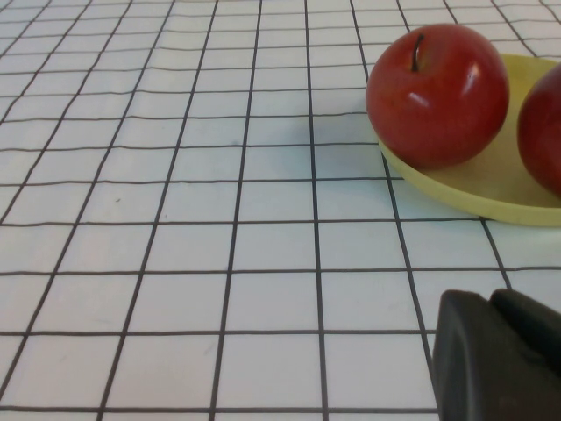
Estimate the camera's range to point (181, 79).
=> 45.8 cm
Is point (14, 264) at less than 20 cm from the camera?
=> no
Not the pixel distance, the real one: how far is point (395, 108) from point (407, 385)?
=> 15.4 cm
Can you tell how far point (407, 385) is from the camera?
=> 23.3 cm
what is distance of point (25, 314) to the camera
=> 27.8 cm
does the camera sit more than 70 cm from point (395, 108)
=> no
